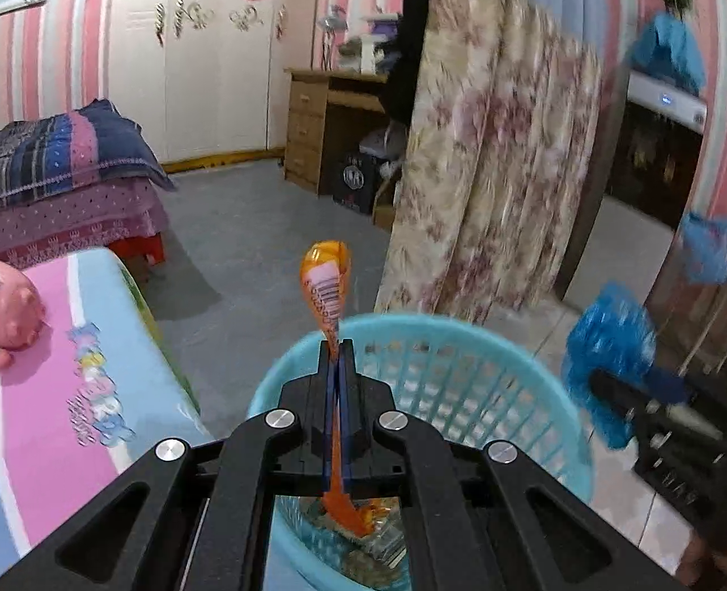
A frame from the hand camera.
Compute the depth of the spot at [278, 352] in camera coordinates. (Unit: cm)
Roughly 96.4 centimeters from the viewpoint.
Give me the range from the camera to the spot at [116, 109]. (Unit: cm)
About 155.2 centimeters from the camera.
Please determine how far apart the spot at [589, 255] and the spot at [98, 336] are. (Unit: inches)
It's about 59.6 inches.
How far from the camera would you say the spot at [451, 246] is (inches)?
27.7 inches or so.
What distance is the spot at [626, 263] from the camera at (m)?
1.073 meters, roughly.
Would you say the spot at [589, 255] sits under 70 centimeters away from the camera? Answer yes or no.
no
